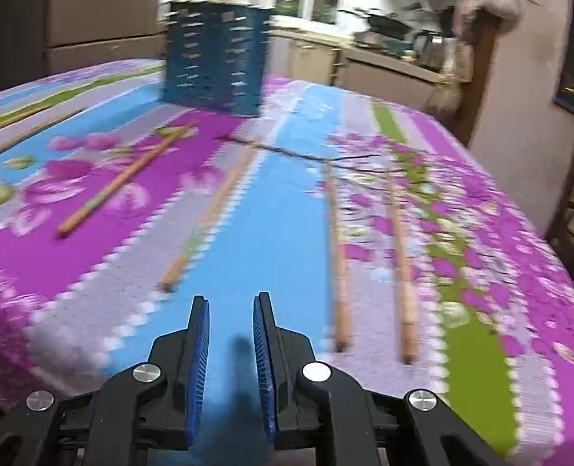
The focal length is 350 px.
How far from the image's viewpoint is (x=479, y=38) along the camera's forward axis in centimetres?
113.3

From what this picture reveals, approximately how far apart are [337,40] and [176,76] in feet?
9.290

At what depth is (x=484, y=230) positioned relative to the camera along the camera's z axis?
0.276m

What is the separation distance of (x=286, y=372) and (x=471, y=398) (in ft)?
0.345

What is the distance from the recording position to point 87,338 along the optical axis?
121mm

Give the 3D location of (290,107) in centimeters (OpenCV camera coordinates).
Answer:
(0.8, -18.1, 49.0)

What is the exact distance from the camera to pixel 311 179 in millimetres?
292

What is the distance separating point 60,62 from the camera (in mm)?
728

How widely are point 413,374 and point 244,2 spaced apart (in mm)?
3622

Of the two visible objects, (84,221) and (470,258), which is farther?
(470,258)

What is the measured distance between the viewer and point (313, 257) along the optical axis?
20.2cm

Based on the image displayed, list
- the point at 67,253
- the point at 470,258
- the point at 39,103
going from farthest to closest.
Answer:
the point at 39,103 > the point at 470,258 > the point at 67,253

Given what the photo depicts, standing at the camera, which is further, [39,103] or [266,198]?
[39,103]

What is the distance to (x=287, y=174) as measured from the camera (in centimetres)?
29.1

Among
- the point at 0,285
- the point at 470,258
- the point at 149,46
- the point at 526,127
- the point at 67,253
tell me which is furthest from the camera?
the point at 526,127

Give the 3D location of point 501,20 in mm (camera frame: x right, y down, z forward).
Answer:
(891, -795, 1013)

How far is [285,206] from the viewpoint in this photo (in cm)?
24.4

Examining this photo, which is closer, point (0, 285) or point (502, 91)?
point (0, 285)

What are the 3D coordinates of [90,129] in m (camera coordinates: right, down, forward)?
(-0.201, -0.107, 0.311)

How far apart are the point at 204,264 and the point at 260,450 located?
10.0cm

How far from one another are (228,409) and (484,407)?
0.114 meters

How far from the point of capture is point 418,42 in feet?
4.973

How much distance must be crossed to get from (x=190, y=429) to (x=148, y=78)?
2.044ft
